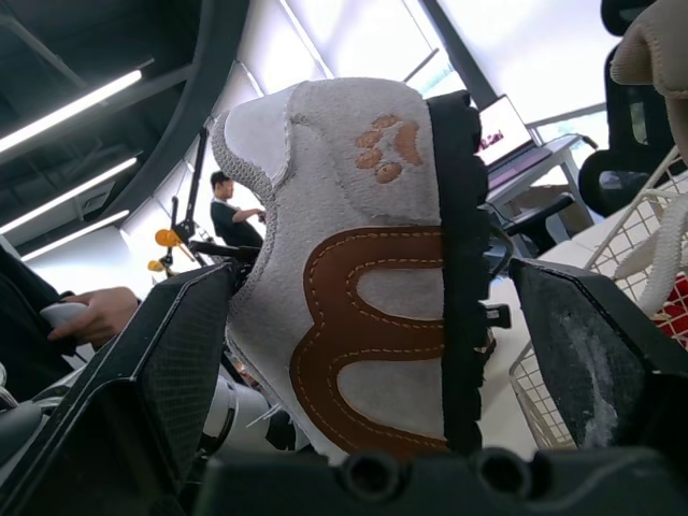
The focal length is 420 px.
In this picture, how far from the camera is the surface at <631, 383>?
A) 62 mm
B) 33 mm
A

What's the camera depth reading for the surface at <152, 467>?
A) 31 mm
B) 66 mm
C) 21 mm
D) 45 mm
B

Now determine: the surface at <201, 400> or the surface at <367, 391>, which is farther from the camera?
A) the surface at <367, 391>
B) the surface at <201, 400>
A

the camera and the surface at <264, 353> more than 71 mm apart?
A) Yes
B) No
A

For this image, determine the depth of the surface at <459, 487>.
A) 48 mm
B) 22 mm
A

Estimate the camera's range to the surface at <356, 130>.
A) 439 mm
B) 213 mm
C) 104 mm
C

